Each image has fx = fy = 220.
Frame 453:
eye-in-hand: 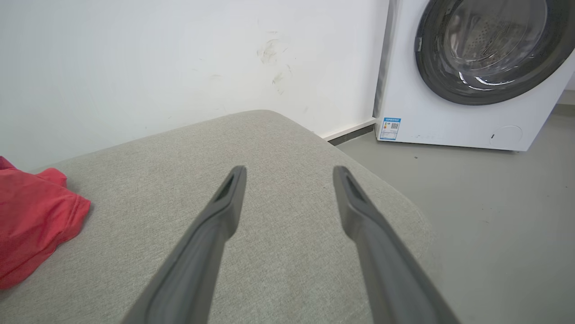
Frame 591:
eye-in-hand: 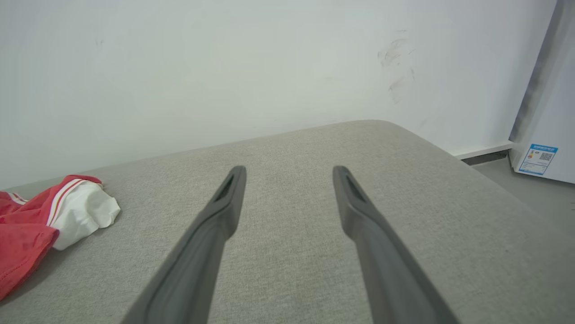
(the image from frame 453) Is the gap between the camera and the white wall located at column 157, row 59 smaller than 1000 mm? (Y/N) Y
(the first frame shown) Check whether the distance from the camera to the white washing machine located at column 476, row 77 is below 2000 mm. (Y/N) Y
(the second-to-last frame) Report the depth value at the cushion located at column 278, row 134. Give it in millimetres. 443 mm or so.
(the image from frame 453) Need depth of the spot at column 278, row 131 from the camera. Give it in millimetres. Looks like 459 mm.
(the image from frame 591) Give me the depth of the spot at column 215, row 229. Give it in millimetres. Close to 75 mm.
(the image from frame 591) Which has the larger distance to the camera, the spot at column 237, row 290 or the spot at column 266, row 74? The spot at column 266, row 74.
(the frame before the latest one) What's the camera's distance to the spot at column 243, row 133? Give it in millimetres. 445 mm.
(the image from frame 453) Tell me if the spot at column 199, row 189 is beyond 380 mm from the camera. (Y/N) N
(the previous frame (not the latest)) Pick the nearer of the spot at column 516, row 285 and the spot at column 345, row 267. Going with the spot at column 345, row 267.
